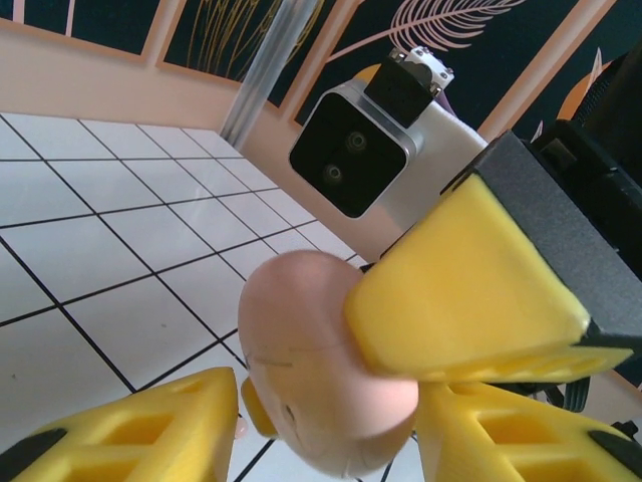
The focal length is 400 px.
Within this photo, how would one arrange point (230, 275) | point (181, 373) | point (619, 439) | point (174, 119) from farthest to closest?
point (174, 119), point (230, 275), point (181, 373), point (619, 439)

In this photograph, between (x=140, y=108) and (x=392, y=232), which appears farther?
(x=392, y=232)

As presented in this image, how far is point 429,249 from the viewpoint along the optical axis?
0.069 metres

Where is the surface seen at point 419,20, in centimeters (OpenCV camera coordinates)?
(17.5, -38.6, 68.4)

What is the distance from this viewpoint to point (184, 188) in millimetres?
580

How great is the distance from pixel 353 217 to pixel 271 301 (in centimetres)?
9.7

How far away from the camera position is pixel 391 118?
6.05 inches

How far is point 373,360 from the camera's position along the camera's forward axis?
67 mm

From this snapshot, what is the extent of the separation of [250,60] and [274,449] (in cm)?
70.0

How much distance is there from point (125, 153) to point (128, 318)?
0.309m

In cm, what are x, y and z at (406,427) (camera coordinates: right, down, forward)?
(1.6, 3.4, 7.4)

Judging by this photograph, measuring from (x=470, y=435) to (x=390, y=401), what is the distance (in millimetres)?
14

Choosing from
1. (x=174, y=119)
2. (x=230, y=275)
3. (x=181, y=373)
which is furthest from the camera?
(x=174, y=119)

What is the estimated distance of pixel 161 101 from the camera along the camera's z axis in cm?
66.9

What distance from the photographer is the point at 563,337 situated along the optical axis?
0.203 ft

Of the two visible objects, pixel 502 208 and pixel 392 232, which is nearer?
pixel 502 208

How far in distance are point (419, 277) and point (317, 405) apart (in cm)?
3.0

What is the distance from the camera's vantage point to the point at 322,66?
0.769 meters

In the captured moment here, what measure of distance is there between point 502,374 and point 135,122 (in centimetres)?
70.9

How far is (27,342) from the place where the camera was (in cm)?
28.7

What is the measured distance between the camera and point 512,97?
64.5 cm

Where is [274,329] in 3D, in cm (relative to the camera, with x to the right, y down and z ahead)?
(-0.9, 1.7, 7.8)

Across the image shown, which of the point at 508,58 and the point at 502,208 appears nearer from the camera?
the point at 502,208
